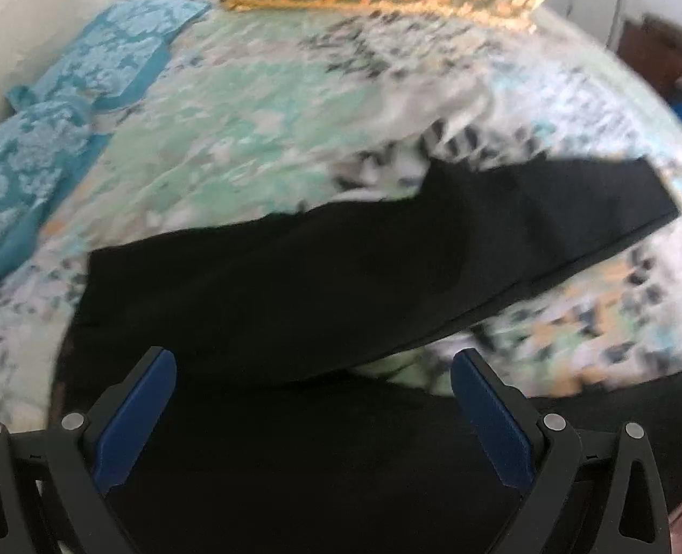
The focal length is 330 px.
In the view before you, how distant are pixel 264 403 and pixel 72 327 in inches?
9.70

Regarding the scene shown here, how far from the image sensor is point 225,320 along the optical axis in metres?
0.28

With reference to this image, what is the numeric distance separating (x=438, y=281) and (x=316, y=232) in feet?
0.43

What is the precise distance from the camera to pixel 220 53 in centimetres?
63.1

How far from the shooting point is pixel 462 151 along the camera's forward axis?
40.6 centimetres

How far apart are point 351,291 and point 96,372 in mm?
264

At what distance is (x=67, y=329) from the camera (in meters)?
0.29

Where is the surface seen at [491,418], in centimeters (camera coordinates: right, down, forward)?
(4.3, 4.0, 8.1)

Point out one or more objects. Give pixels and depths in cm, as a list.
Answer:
- soft black pants (370, 265): 29.9 cm
- flowery bedspread (230, 114): 47.4 cm

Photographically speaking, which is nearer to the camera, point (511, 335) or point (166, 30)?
point (511, 335)

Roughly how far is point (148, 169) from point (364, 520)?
1.687ft

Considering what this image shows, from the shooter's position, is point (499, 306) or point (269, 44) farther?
point (269, 44)

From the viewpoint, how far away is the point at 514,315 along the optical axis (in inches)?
11.37

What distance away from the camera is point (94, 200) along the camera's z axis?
0.40m

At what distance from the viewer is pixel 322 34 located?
0.67 meters

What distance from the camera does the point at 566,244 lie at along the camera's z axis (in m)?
0.32

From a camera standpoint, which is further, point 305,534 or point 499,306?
point 499,306

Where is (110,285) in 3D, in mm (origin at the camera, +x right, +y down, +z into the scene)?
(-256, 13, 306)
